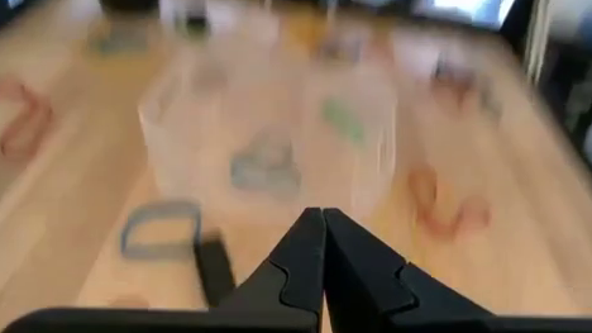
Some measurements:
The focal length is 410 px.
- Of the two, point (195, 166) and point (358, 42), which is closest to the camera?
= point (195, 166)
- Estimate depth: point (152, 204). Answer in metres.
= 0.334
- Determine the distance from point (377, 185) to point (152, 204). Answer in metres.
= 0.208
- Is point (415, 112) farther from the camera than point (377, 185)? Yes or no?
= yes
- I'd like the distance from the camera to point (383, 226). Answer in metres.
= 0.364
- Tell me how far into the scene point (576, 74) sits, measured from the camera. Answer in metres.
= 0.737
